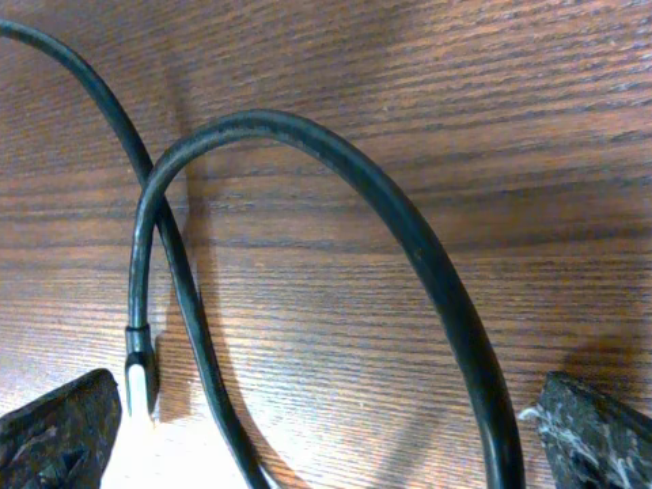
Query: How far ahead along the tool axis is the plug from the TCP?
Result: about 4.6 centimeters
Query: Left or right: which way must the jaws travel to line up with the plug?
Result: left
